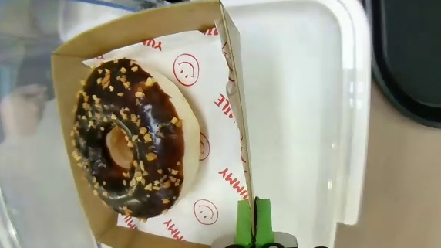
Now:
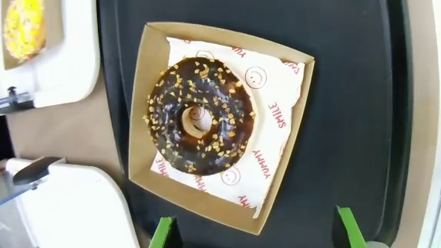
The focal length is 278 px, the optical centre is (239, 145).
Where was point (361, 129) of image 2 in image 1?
out of view
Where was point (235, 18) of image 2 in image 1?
out of view
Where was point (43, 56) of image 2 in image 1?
out of view
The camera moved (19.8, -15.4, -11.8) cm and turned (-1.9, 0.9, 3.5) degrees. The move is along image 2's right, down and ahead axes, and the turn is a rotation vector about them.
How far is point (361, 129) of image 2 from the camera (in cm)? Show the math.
Match in image 1: out of view, so can't triangulate
Depth ≈ 20.7 cm
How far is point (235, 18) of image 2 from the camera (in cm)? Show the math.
Match in image 1: out of view, so can't triangulate
Depth ≈ 21.1 cm
